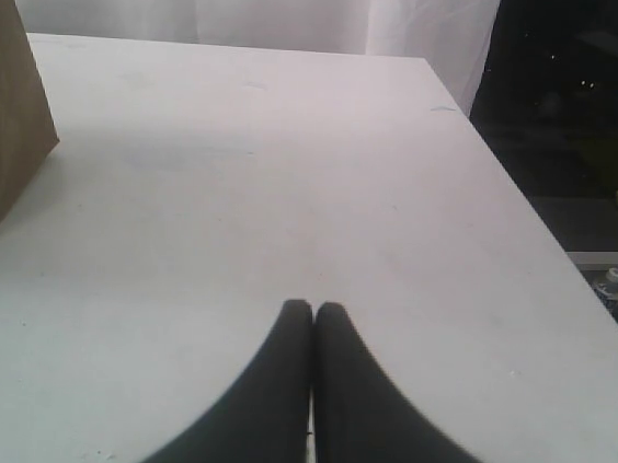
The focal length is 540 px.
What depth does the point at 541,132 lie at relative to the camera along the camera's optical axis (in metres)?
2.17

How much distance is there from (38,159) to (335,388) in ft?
1.41

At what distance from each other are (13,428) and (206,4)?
64.2cm

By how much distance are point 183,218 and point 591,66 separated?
221.8 cm

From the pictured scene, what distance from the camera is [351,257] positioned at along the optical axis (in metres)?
0.39

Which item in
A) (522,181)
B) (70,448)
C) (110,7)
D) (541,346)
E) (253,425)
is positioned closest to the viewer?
(253,425)

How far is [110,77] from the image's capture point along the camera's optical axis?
602 mm

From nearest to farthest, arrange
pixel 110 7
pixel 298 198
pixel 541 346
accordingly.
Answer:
pixel 541 346 → pixel 298 198 → pixel 110 7

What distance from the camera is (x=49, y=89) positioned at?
0.57 m

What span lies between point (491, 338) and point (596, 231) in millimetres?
1531

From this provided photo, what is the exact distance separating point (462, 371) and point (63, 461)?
0.21 m

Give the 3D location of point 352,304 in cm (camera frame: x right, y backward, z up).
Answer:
(2.8, -34.9, -4.7)

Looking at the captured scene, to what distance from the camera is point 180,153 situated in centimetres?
48.2

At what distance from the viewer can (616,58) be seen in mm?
2126

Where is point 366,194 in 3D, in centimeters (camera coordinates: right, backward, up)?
(4.8, -45.1, 3.1)

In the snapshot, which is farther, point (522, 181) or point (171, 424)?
point (522, 181)

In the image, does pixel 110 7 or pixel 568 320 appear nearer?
pixel 568 320

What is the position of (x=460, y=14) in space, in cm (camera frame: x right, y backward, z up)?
(23.0, -80.2, 32.9)

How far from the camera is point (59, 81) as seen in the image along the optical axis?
0.58 meters

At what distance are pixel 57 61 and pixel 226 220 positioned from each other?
0.37 meters

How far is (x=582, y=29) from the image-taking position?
2.04 metres

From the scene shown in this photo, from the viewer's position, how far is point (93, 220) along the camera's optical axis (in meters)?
0.40
